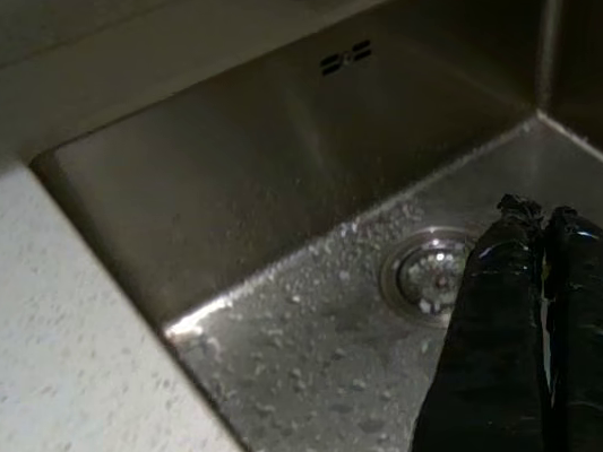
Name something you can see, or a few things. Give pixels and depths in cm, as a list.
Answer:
- rectangular steel sink (306, 137): 64.4 cm

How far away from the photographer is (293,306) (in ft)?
2.18

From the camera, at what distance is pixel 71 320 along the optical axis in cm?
42.3

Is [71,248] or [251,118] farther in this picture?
[251,118]

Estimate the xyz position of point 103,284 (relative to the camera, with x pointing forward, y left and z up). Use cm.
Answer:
(43.8, 10.4, -3.4)

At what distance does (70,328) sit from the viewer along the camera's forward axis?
419 mm

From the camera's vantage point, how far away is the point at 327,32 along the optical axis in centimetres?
60.0

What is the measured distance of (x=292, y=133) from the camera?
0.64m

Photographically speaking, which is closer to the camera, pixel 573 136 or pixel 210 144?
pixel 210 144

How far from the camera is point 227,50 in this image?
1.923ft

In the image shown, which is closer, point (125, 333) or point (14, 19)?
point (125, 333)

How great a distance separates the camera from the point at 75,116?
554mm

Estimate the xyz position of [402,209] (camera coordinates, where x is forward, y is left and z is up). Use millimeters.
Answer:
(731, -102, 15)

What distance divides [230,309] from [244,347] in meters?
0.04

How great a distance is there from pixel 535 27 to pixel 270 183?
1.018ft

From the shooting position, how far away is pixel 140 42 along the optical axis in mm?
602

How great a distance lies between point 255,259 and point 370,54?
205 millimetres

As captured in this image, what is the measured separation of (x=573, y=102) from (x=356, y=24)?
280 millimetres
